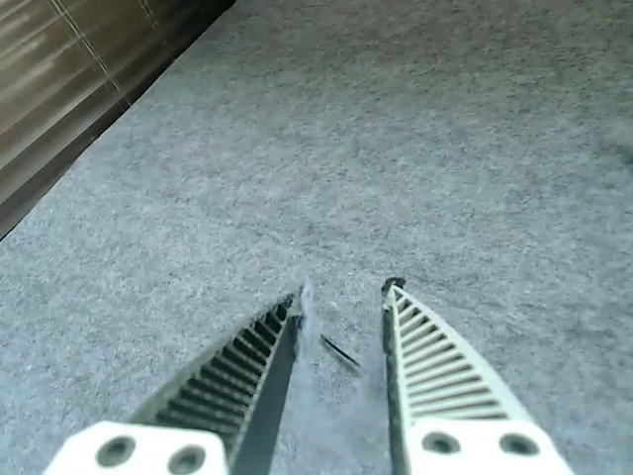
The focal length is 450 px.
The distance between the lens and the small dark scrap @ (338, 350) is 231 millimetres.
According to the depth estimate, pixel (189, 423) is 84 millimetres from the camera.
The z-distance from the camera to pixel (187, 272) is 298 millimetres.
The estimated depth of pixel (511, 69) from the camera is 321 millimetres.
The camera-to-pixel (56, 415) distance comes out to 261 millimetres.
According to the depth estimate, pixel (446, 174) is 280 millimetres from the camera.
